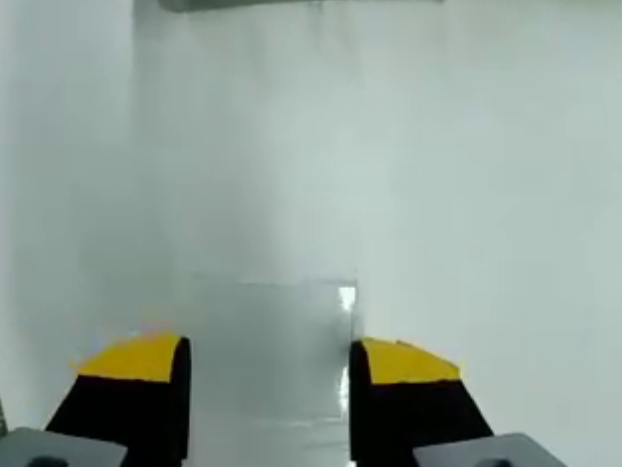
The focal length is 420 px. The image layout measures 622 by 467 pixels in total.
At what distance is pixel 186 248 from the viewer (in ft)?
0.419

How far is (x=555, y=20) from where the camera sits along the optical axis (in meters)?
0.148

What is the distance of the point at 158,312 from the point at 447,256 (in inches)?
3.76

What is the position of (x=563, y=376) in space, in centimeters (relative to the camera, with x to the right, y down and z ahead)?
(10.2, 6.2, 14.3)

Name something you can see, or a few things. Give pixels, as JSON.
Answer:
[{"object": "short clear divider", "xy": [260, 354]}]

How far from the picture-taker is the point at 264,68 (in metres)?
0.132

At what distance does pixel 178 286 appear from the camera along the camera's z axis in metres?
0.127

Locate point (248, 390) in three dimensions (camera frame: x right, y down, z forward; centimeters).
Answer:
(-1.9, 5.1, 12.9)

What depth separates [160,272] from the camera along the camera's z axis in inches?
4.99

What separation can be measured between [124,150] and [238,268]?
2.09 inches

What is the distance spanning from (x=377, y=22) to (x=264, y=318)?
0.357 ft

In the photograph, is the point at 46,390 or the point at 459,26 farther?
the point at 459,26

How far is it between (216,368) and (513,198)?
117mm

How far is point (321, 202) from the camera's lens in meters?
0.133

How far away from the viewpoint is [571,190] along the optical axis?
14.5cm

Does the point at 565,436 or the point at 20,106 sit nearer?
the point at 20,106

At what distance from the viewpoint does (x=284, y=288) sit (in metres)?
0.131
